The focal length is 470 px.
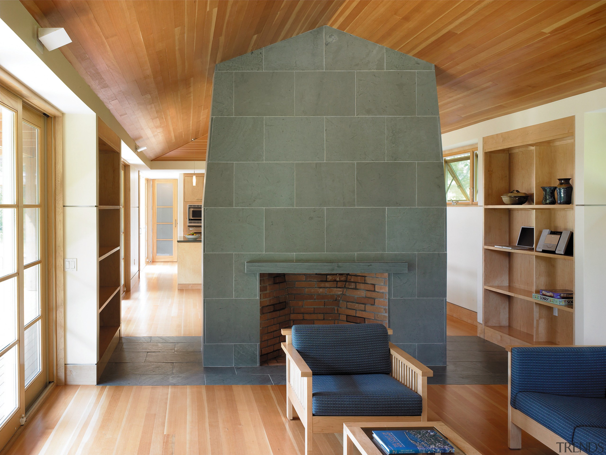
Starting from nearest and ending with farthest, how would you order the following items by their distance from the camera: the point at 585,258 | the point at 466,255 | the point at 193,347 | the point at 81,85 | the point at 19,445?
1. the point at 19,445
2. the point at 81,85
3. the point at 585,258
4. the point at 193,347
5. the point at 466,255

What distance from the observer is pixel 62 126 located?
3.87m

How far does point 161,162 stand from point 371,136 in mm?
6958

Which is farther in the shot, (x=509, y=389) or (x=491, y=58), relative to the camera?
(x=491, y=58)

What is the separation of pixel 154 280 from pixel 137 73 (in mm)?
6391

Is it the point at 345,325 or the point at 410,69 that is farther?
the point at 410,69

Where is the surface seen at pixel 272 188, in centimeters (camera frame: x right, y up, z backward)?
(-29, 37, -442)

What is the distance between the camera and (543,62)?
3832mm

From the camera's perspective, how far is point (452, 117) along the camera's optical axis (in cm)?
584

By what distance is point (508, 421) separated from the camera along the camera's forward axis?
3.01 meters

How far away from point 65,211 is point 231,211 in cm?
139

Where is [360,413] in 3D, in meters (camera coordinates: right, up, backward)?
(0.32, -1.05, -2.65)

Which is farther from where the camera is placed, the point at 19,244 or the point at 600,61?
the point at 600,61

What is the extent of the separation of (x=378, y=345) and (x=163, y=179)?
1035 centimetres

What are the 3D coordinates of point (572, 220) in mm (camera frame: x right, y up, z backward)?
(2657, 69, -4656)

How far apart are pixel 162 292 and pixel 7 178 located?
18.7ft

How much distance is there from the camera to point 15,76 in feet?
9.37

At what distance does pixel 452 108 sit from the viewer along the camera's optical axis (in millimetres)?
5449

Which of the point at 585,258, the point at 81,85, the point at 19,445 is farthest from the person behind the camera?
the point at 585,258

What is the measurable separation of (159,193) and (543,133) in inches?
394

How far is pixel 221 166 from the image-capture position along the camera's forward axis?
4.39m

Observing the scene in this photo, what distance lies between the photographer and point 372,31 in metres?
4.27

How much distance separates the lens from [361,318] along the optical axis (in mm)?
4801
